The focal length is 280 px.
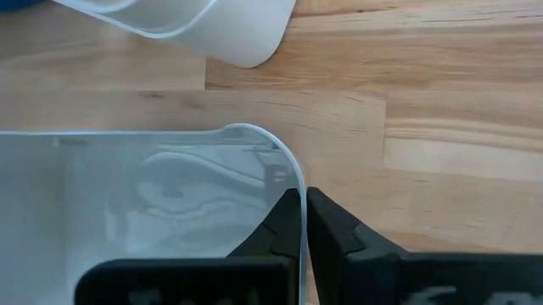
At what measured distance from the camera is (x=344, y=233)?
0.223 feet

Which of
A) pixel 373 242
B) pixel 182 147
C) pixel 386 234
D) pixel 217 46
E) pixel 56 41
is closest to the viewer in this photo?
pixel 373 242

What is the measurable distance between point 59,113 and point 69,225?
10.3cm

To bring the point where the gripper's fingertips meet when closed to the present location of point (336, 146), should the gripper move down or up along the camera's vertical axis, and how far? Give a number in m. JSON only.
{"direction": "up", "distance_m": 0.022}

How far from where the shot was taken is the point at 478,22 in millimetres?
136

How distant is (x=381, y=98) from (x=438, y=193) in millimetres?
59

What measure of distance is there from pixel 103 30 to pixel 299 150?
0.617 ft

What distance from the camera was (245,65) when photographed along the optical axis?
0.169m

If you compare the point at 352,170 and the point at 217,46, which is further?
the point at 352,170

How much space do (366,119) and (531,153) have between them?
7.8cm

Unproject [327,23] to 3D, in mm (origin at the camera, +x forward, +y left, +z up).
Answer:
(161, -29, 76)

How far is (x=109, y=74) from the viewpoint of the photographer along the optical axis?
0.714ft

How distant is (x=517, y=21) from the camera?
13.1 cm

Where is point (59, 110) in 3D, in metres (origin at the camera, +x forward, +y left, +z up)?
(0.238, 0.190, 0.037)

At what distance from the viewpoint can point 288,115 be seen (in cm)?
17.1

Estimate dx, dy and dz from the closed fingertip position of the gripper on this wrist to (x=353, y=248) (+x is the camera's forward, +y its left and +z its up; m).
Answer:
(-0.049, -0.006, -0.003)

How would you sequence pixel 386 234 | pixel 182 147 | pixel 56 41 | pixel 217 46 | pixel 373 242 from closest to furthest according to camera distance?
pixel 373 242
pixel 217 46
pixel 386 234
pixel 182 147
pixel 56 41

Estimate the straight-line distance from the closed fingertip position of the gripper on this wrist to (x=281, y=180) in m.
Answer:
0.052

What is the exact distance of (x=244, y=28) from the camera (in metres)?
0.130

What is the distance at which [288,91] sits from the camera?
0.170m

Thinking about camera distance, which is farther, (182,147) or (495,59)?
(182,147)

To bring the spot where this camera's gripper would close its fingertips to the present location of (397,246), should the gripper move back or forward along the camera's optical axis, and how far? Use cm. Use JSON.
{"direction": "back", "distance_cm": 4.8}

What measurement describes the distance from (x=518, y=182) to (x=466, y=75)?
5.9 cm

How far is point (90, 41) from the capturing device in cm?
22.4

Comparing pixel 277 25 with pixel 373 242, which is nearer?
pixel 373 242

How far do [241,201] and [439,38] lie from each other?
0.141m

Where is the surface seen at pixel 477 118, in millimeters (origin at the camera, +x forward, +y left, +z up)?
(138, -101, 17)
